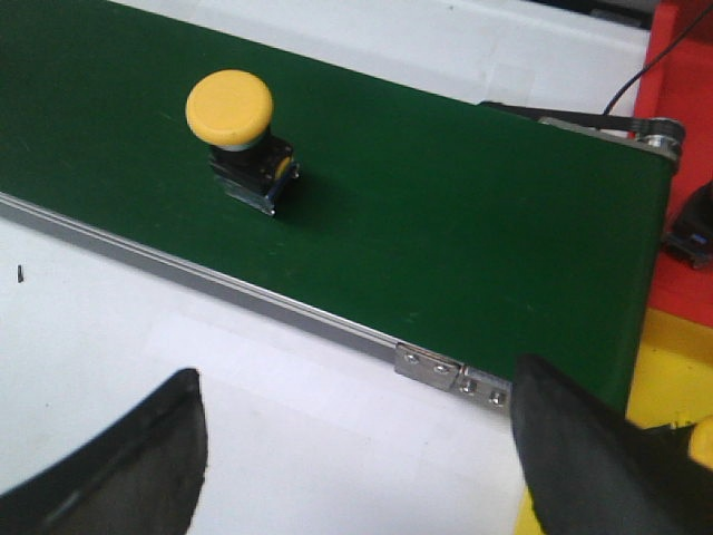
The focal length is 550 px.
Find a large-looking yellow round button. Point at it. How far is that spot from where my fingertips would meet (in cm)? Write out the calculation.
Where the fingertips would meet: at (367, 405), depth ≈ 11.7 cm
Large-looking yellow round button: at (228, 105), depth ≈ 22.9 cm
Forward = object depth - fingertip depth = 22.9 - 11.7 = 11.2 cm
Right of the fingertips ≈ -5.5 cm
Down from the fingertips ≈ -9.4 cm
Total distance = √(forward² + right² + down²) = √(11.2² + (-5.5)² + (-9.4)²) = 15.6 cm
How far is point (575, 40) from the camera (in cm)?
42.2
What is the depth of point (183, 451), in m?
0.098
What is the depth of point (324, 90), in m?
0.328
